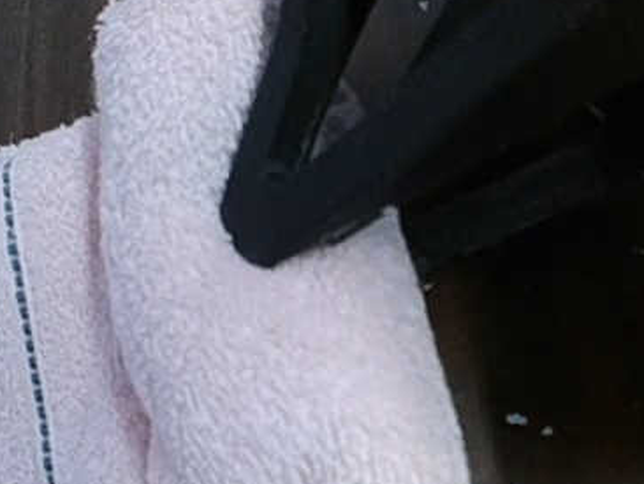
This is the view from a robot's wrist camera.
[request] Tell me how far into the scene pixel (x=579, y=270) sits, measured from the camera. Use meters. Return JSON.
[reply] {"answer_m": 0.126}
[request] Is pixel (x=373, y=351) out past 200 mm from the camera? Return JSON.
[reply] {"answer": false}
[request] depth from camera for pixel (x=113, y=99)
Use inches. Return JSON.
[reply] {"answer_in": 3.9}
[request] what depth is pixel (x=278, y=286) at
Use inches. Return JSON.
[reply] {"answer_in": 3.6}
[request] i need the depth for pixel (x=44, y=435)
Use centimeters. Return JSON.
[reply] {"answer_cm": 11.3}
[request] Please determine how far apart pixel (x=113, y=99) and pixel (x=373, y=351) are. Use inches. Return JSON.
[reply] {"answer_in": 2.5}
